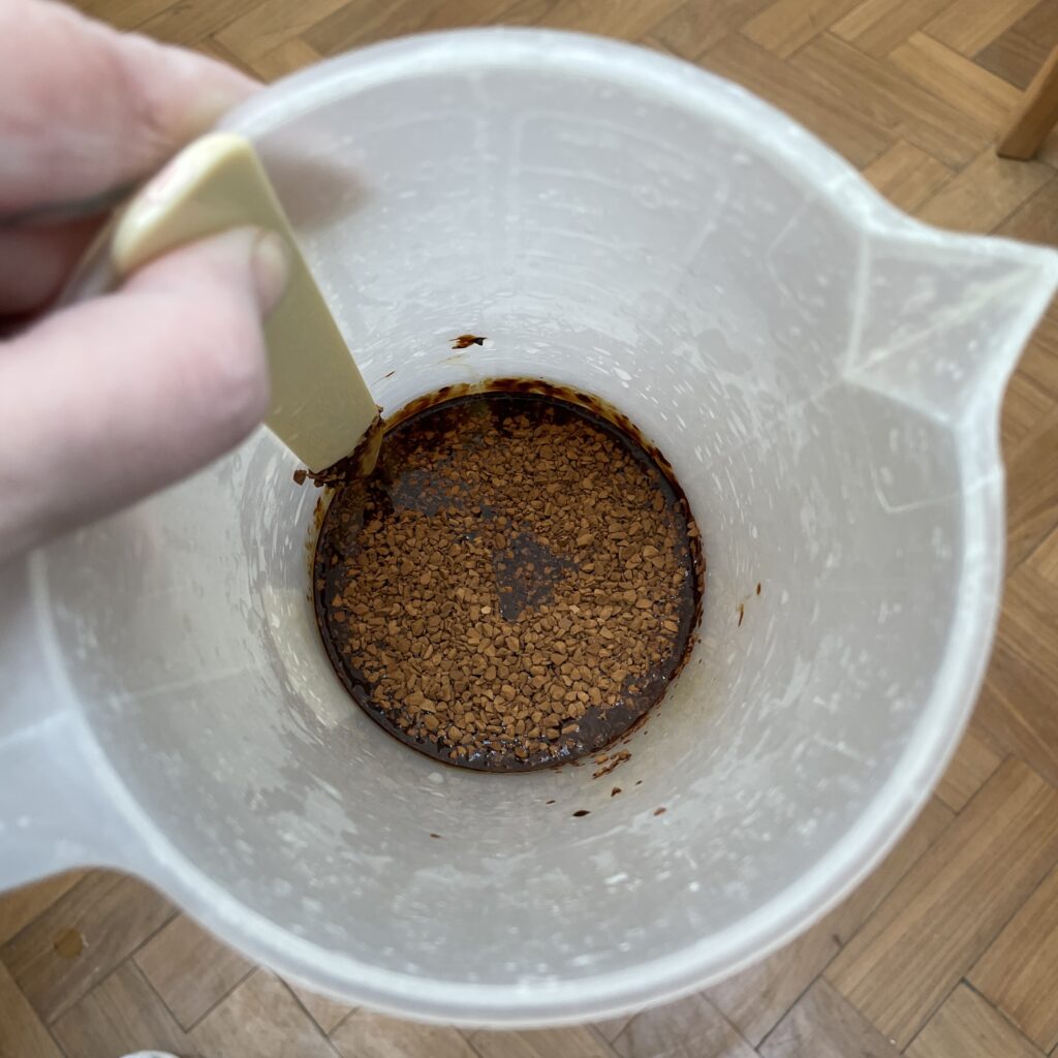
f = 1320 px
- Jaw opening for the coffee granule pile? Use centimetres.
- 8.2 cm
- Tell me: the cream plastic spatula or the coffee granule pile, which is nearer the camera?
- the cream plastic spatula
